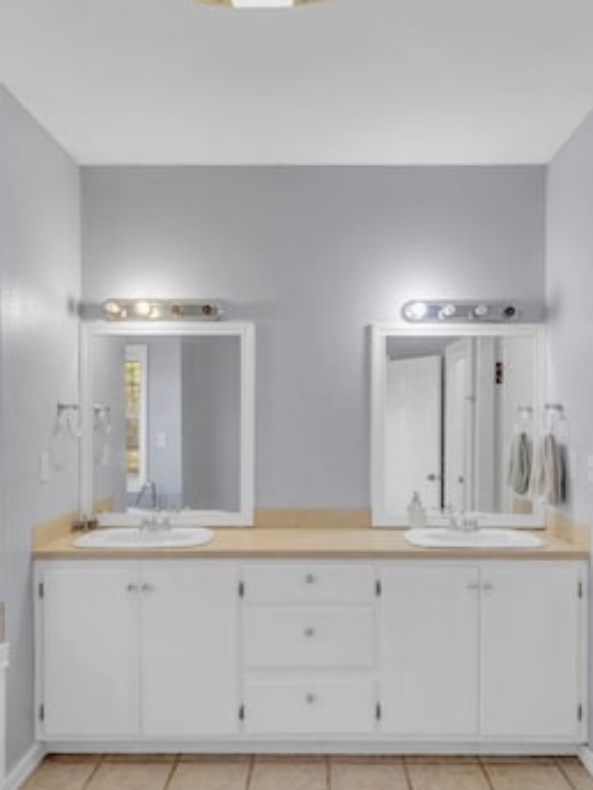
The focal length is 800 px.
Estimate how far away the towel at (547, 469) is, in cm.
346.1
